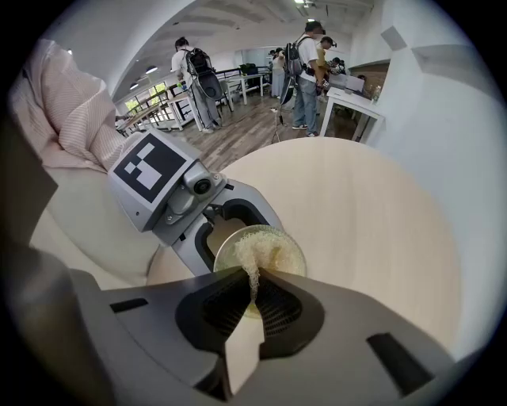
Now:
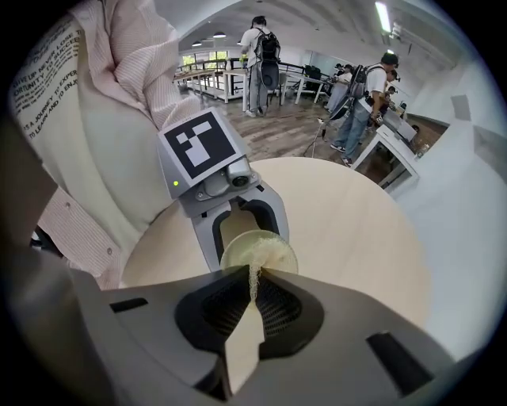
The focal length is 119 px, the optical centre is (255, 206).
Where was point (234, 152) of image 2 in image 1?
[184, 160]
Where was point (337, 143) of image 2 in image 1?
[297, 123]
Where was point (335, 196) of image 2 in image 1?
[313, 167]
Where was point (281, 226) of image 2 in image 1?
[268, 215]
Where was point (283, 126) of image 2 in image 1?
[242, 129]
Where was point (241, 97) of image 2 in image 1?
[193, 119]
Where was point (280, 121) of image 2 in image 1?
[238, 126]
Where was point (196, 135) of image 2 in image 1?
[142, 159]
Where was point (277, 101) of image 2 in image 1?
[227, 108]
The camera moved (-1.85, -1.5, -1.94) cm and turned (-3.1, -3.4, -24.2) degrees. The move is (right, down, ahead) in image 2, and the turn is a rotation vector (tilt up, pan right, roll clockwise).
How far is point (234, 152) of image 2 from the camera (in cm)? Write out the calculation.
In image 1: (184, 160)
Lens distortion: too large to triangulate
Estimated depth ≈ 13.1 cm
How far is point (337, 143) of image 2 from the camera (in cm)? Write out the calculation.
In image 1: (297, 123)
Lens distortion: too large to triangulate
Estimated depth ≈ 169.8 cm
